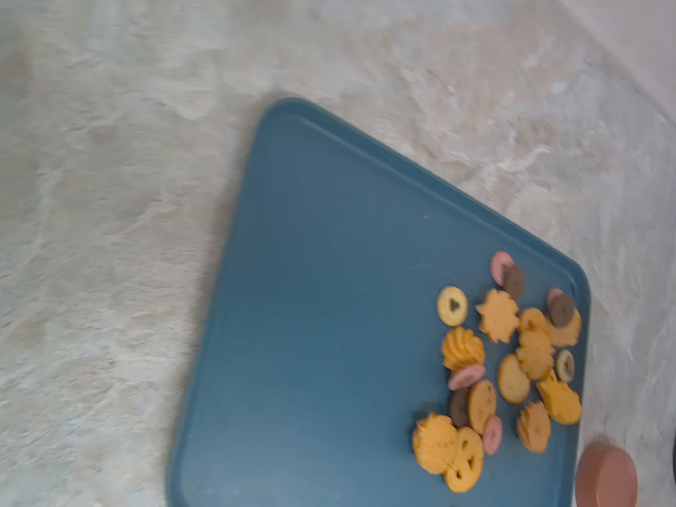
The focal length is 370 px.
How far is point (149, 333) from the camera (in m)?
0.20
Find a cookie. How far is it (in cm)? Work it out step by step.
Location: (504, 364)
Edge pixels: (500, 362), (523, 400)
Apparent span = √((523 - 500)² + (400 - 362)²) = 44 px
Real span ≈ 4.1 cm
Distance from the camera = focal length × real span / apparent span = 370 × 4.1 / 44 = 34.5 cm
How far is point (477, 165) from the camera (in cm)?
33.1
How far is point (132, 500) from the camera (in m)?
0.20
